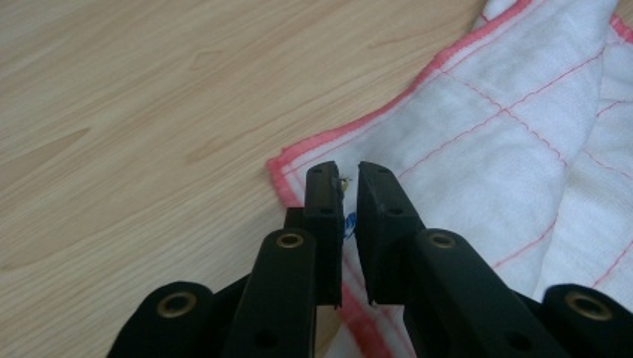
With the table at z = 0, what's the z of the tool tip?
The drop is 0.028 m.
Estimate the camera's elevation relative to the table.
It's 0.133 m up.
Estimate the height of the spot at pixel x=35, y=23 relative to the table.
It's 0.000 m up.
